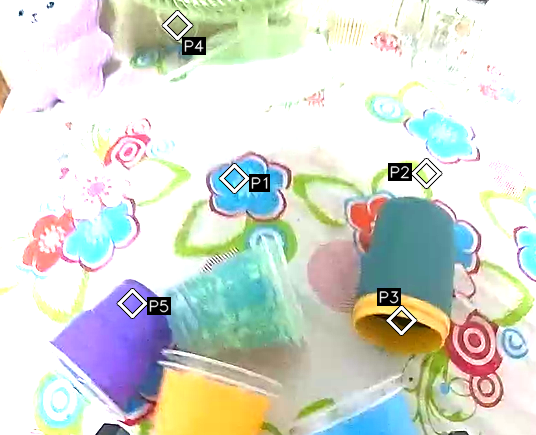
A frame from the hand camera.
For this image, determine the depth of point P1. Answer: ~0.388 m
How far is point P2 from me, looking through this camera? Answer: ~0.392 m
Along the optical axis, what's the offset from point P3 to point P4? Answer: ~0.228 m
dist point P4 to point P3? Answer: ~0.465 m
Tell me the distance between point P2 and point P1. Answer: ~0.184 m
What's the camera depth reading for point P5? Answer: ~0.254 m
